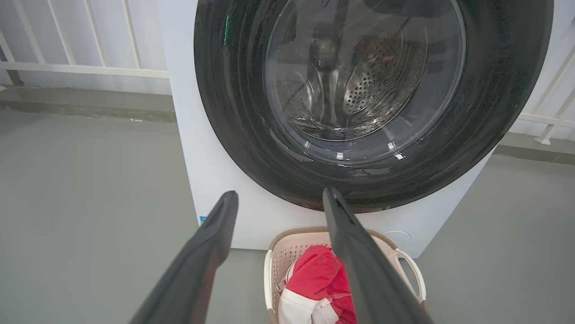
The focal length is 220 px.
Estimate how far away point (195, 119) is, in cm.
35.1
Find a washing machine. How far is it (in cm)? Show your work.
Position in the image: (356, 96)
Opposite edges: (179, 128), (508, 128)
Apparent size = 508 - 179 = 329 px
Real size: about 50.7 cm
Distance = focal length * real size / apparent size = 220 * 50.7 / 329 = 33.9 cm
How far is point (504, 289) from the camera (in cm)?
51.7
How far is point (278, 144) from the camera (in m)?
0.378
